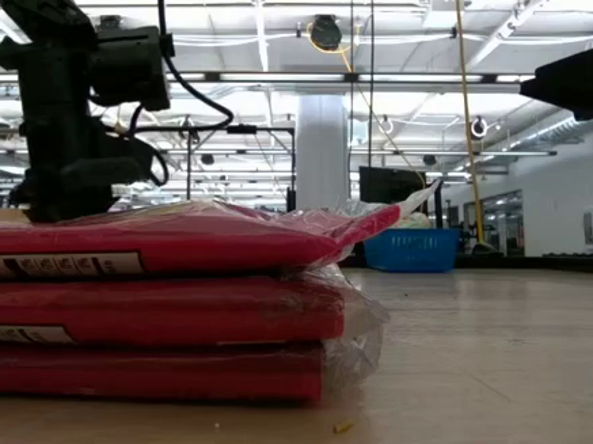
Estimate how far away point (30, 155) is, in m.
0.391
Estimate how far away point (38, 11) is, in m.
0.379
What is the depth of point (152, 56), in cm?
39.6
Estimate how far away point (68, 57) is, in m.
0.395
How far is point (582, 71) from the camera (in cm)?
36.0
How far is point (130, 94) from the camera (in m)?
0.408
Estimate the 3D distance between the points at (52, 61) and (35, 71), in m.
0.016
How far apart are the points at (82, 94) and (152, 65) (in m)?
0.071
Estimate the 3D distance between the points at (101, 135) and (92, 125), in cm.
1.1
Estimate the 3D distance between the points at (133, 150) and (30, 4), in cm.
14.8
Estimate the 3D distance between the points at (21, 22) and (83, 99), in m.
0.080
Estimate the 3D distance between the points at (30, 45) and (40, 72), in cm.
2.8
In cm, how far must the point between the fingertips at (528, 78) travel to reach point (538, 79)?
2.5
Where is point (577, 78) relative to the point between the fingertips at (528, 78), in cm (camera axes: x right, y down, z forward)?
2.1, 0.9, -3.5
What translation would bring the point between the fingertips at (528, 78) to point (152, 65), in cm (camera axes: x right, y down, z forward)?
-33.6, -1.1, 0.0
